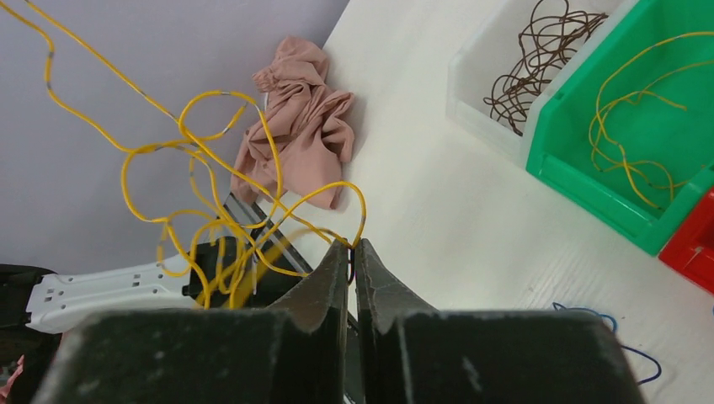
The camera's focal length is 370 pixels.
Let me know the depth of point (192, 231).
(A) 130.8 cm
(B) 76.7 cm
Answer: B
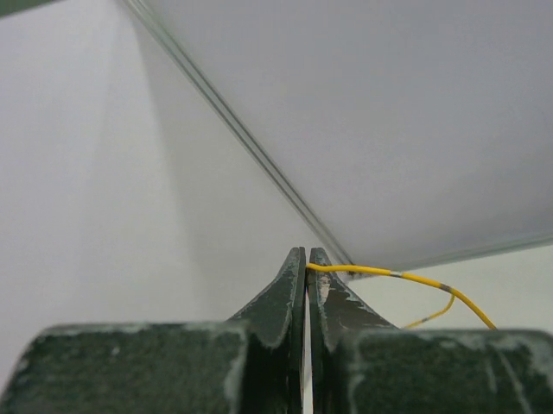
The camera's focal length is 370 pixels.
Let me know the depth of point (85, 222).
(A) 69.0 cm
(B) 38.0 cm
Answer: A
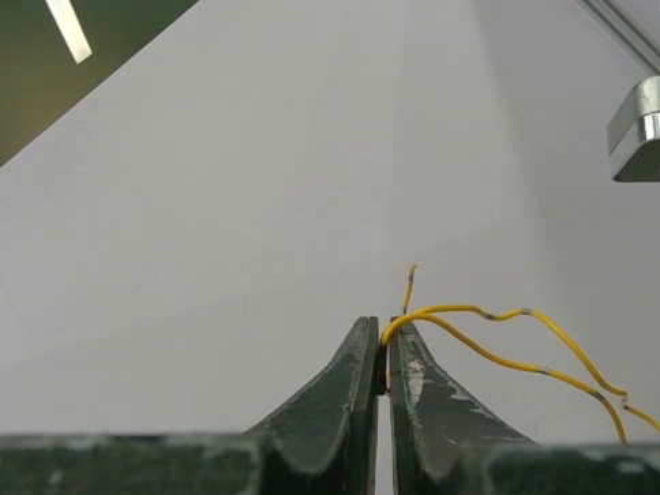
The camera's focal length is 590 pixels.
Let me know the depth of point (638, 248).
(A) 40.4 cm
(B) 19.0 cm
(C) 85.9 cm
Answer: C
